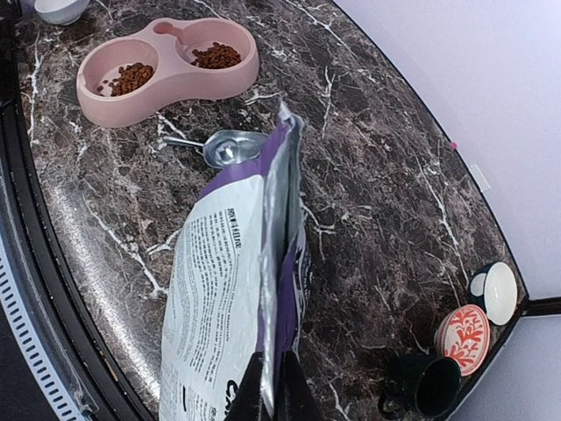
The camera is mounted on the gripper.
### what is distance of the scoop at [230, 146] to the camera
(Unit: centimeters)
Maybe 40.0 cm.

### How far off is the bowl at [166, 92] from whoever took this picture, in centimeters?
Estimated at 40.4 cm.

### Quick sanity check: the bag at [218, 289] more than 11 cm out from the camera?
yes

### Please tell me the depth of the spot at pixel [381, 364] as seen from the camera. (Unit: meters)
Maybe 0.387 m.

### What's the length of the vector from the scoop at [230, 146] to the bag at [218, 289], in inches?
I get 11.4 in.

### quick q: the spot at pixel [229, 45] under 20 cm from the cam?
no

